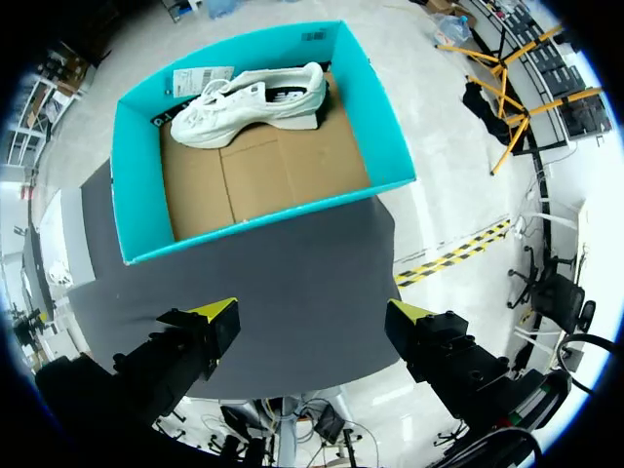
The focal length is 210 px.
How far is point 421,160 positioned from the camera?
1.146 metres

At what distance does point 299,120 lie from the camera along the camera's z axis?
1.038 ft

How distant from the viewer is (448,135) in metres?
1.146

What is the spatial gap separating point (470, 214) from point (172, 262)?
5.508ft

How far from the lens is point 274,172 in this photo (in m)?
0.350

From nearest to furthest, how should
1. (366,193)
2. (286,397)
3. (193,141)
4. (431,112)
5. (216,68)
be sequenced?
(366,193), (216,68), (193,141), (286,397), (431,112)

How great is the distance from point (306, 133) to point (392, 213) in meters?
0.941

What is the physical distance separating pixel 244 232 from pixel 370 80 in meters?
0.323

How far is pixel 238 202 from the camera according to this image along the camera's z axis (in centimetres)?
34.9

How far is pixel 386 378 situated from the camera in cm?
125.2

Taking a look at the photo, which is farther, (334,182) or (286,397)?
(286,397)

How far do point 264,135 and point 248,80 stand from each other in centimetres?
11.4

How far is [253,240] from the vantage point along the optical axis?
36.4 centimetres

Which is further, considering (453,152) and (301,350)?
(453,152)

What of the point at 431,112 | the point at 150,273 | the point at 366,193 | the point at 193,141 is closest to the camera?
the point at 366,193

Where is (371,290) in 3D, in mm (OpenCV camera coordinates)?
(114, 117, 383)

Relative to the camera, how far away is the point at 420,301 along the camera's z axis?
121.2 centimetres

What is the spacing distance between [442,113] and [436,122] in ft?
0.415

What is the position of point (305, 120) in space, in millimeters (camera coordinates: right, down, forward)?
(-14, -188, 318)

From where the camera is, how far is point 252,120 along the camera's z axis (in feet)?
0.968

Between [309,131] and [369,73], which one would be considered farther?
[309,131]

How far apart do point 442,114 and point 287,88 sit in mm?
1439

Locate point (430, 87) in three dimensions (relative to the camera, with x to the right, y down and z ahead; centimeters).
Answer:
(90.2, -110.5, 111.7)
